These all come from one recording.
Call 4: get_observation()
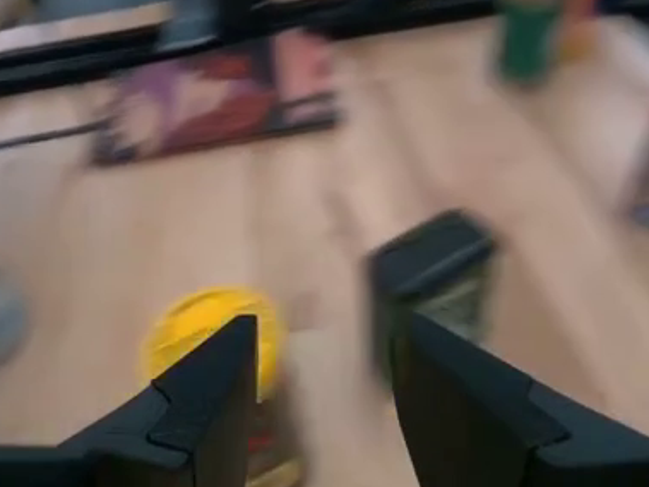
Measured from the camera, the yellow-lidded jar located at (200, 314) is 197 mm away.
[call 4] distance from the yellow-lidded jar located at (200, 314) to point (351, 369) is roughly 127 mm
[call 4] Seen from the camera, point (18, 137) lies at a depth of 496 mm.
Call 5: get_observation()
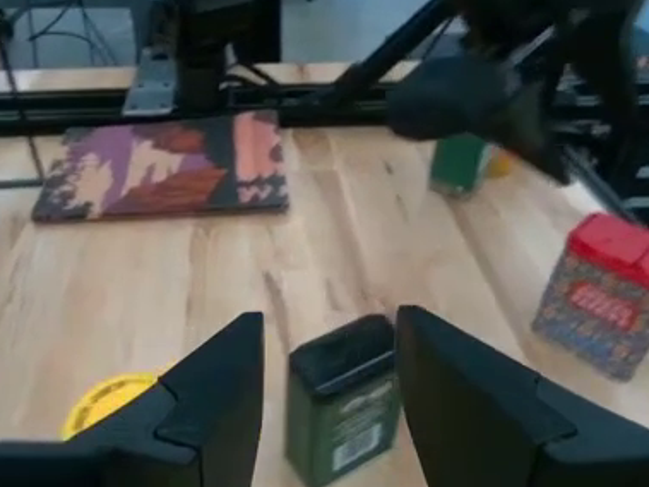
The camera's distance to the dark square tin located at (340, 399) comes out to 245 mm.
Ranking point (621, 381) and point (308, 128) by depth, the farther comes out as point (308, 128).
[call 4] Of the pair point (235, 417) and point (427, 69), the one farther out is point (427, 69).
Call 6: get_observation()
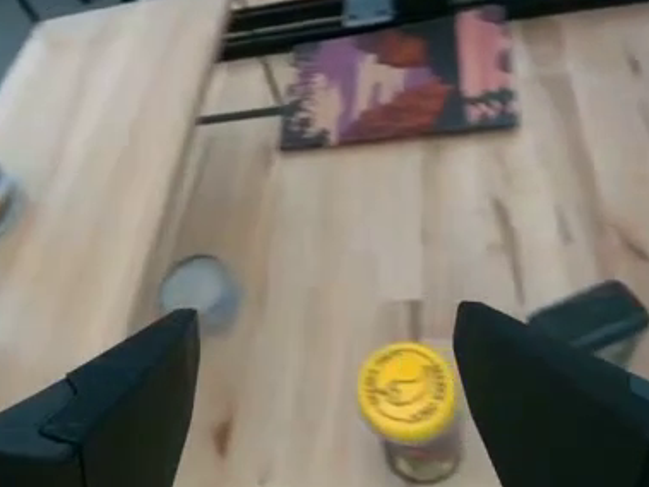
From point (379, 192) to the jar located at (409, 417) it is 253 mm.
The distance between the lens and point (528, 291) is 406 mm.
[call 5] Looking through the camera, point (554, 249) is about 459 mm away.
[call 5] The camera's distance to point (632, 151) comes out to 672 mm.
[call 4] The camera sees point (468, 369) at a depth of 80 mm.
